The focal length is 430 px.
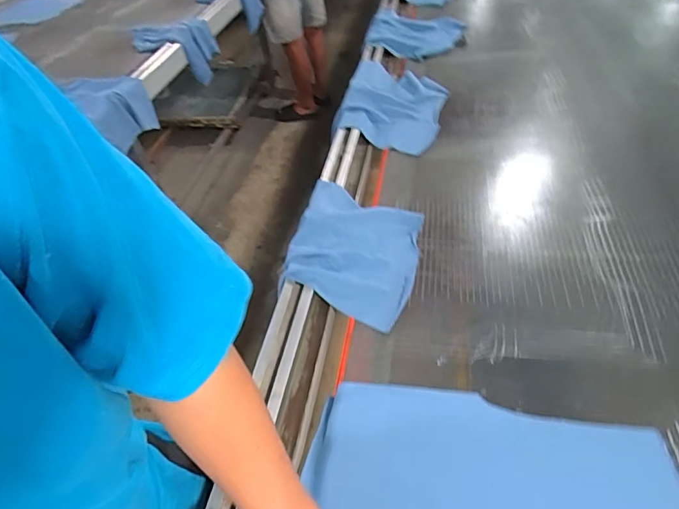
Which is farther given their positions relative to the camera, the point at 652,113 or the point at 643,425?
the point at 652,113

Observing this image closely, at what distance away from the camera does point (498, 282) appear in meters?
0.702

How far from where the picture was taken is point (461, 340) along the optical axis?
2.061 feet

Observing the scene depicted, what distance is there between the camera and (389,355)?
24.77 inches

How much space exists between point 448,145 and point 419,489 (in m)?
0.752

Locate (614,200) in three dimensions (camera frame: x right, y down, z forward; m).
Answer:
(0.543, -0.105, 0.842)

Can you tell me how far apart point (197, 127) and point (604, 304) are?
2.475m

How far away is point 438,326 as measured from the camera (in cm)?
64.9

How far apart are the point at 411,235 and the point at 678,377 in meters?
0.440

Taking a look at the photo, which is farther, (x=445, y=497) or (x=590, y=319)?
(x=590, y=319)

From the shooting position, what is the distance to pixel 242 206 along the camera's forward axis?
236.8 centimetres

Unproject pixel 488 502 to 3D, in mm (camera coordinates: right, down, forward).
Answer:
(171, 282, 488)

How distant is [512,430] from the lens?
52.5 cm

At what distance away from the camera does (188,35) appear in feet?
5.294

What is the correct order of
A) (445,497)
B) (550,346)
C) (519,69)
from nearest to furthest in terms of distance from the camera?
(445,497) → (550,346) → (519,69)

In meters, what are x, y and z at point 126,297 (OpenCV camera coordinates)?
(-0.129, 0.026, 0.267)

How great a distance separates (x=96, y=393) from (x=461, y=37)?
1.572m

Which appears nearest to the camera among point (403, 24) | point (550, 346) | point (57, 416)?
point (57, 416)

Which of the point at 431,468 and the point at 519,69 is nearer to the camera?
the point at 431,468

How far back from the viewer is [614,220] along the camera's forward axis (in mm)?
781

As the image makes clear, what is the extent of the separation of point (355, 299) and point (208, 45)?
1.396 metres

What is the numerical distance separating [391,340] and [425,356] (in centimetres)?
5.6

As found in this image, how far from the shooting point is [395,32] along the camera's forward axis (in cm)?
150.1
